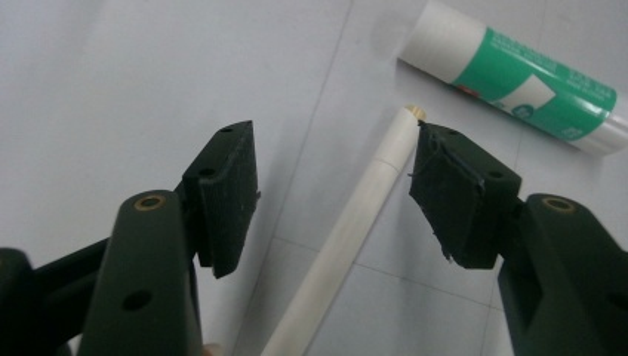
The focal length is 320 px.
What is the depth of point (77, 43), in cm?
13.9
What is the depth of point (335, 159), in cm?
13.7
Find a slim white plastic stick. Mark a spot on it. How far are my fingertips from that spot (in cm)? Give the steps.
Where the fingertips would meet: pixel (328, 164), depth: about 10.8 cm
Slim white plastic stick: pixel (313, 300), depth: about 12.0 cm
Forward = object depth - fingertip depth = 12.0 - 10.8 = 1.2 cm
Right of the fingertips: about -0.5 cm
Down from the fingertips: about 5.0 cm
Distance = sqrt(forward^2 + right^2 + down^2) = sqrt(1.2^2 + (-0.5)^2 + 5.0^2) = 5.2 cm
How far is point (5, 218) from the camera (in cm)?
12.3
